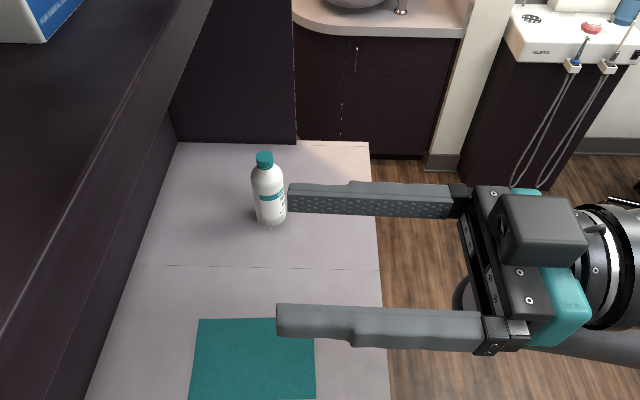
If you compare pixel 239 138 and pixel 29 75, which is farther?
pixel 239 138

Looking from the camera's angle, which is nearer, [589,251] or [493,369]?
[589,251]

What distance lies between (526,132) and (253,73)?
1.546 meters

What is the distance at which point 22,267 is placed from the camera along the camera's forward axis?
69mm

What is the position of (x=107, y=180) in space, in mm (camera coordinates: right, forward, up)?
(-47, 92, 4)

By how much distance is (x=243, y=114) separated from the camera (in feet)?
3.493

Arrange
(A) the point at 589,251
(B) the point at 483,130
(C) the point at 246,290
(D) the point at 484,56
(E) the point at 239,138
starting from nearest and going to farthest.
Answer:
(A) the point at 589,251 < (C) the point at 246,290 < (E) the point at 239,138 < (D) the point at 484,56 < (B) the point at 483,130

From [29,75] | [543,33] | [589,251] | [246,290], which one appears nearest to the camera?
[29,75]

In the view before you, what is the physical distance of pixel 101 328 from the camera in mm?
761

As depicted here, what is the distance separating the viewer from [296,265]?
886mm

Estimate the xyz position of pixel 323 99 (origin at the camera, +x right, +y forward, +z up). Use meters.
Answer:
(0.018, 2.105, 0.511)

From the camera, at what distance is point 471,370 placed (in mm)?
1669

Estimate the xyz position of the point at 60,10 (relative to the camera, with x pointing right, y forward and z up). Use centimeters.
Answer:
(-7.6, 12.1, 5.5)

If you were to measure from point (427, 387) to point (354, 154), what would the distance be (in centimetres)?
104.9

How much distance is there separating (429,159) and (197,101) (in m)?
1.589

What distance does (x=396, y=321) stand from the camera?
196 mm

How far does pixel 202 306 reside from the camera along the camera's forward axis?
2.695 ft

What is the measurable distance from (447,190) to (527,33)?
1719mm

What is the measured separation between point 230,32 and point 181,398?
2.394 feet

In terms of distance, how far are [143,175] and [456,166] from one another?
186.6 centimetres

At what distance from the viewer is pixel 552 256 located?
0.651 feet

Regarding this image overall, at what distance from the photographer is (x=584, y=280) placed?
0.665ft

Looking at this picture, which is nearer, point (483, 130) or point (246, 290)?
point (246, 290)
